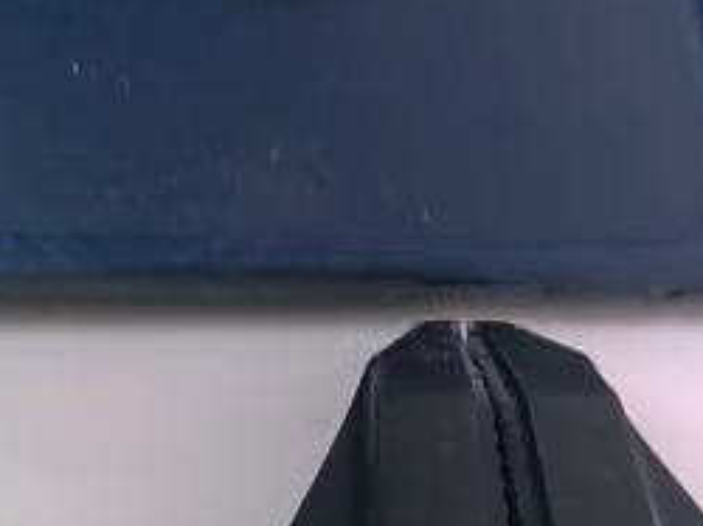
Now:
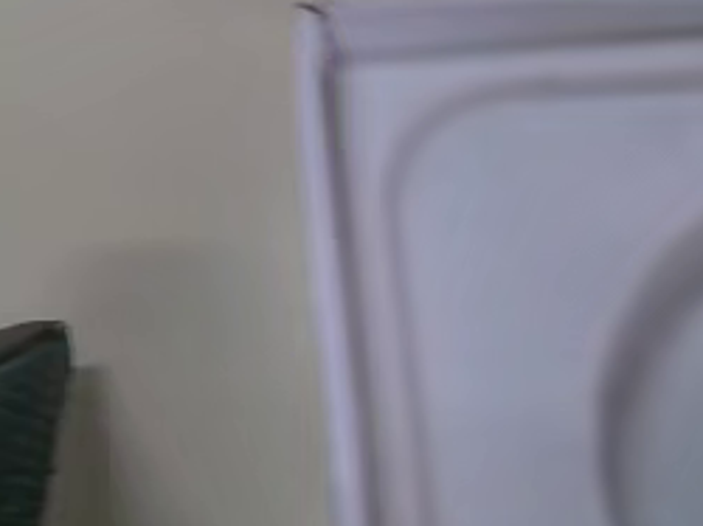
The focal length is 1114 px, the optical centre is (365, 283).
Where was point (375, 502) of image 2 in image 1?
out of view
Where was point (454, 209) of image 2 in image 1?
out of view
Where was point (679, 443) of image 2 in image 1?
out of view
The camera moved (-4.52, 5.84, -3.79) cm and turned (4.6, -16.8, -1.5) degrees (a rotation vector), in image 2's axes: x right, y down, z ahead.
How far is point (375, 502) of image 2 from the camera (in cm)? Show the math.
Match in image 1: out of view, so can't triangulate
Estimated depth ~ 9.8 cm
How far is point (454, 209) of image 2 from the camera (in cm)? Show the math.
Match in image 1: out of view, so can't triangulate
Estimated depth ~ 10.5 cm
